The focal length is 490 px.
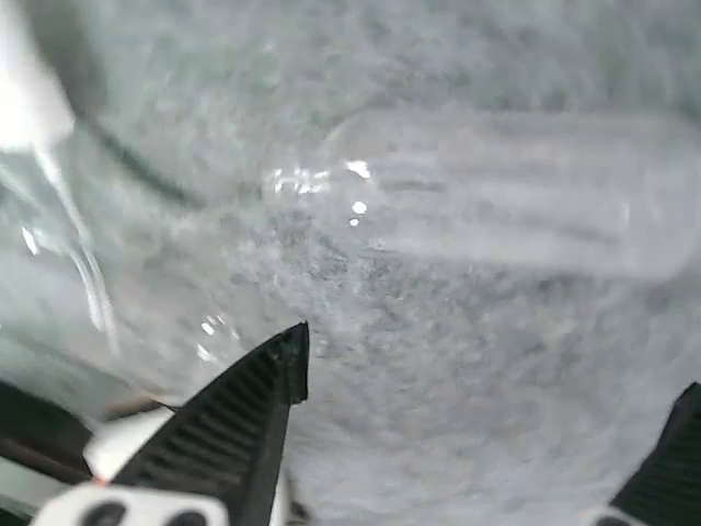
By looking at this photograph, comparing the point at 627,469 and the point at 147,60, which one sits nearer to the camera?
the point at 147,60

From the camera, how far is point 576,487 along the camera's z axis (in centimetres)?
23.9

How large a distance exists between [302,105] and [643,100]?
101 mm

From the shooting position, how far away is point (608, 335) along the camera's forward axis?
7.41 inches

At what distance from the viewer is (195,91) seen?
0.511 feet

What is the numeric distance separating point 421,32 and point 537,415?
0.16 meters

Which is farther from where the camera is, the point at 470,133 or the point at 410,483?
the point at 410,483

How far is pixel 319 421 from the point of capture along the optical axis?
0.23m

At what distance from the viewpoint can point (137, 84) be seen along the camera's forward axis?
157mm

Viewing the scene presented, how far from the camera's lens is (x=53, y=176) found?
17.8 centimetres

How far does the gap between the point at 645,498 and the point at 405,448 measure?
16.9 centimetres

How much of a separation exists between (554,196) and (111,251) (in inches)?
6.47

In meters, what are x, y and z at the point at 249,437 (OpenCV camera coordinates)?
(-0.021, 0.033, 0.093)

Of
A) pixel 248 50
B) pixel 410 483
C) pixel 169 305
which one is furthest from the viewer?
pixel 410 483

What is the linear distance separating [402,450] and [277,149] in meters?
0.16

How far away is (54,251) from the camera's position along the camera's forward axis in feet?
0.64

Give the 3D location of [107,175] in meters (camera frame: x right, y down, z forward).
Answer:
(-0.089, -0.031, 0.175)

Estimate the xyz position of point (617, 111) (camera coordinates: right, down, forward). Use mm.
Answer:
(75, -45, 146)

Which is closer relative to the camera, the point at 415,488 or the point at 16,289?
the point at 16,289

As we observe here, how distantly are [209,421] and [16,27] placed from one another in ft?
0.42

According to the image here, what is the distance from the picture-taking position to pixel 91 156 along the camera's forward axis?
0.564 ft

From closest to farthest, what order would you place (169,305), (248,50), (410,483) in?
(248,50) → (169,305) → (410,483)

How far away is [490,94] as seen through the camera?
0.15 m
